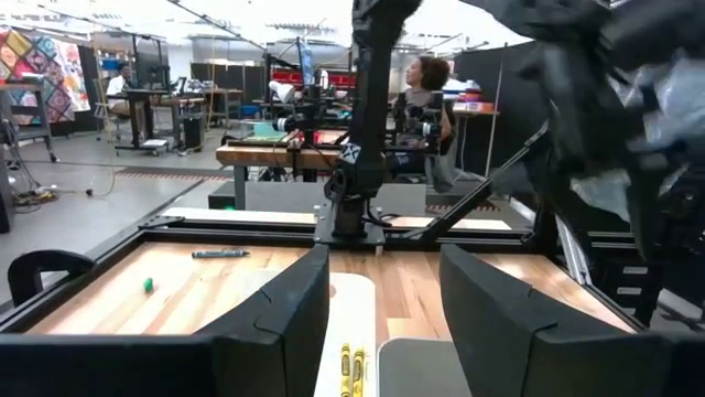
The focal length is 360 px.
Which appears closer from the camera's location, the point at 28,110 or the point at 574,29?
the point at 574,29

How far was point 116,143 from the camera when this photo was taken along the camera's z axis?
537.4 cm

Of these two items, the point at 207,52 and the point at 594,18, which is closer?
the point at 594,18

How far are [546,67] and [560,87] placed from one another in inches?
1.04

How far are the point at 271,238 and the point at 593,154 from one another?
1.649 feet

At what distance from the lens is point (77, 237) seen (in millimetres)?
2640

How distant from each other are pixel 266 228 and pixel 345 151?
0.711 feet

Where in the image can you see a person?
(424, 82)

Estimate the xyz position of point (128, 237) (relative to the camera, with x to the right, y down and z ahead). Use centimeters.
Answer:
(-38.5, 6.1, 60.2)

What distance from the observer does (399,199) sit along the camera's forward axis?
1.66 m

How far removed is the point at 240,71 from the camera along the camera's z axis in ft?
16.74

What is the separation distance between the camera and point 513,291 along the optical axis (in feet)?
0.24

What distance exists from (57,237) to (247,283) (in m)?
2.94

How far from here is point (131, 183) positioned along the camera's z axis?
401.9 cm

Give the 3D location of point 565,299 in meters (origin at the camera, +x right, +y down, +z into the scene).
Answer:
(0.306, 0.142, 0.514)

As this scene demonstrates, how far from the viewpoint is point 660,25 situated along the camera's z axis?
0.904 feet

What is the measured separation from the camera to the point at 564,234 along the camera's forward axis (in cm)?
60.8

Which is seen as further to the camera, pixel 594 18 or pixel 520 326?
pixel 594 18
